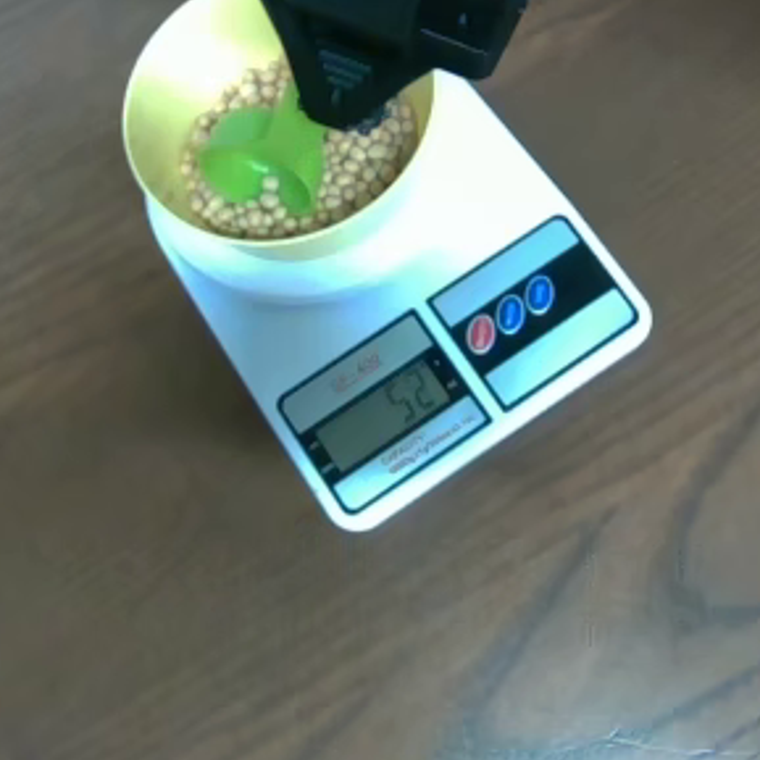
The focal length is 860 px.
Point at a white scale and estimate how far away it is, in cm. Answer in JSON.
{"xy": [398, 369], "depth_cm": 34.0}
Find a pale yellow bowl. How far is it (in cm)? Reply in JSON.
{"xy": [211, 40], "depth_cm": 34.5}
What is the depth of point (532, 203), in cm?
35.4
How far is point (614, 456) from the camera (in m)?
0.338
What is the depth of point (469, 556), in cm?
33.2
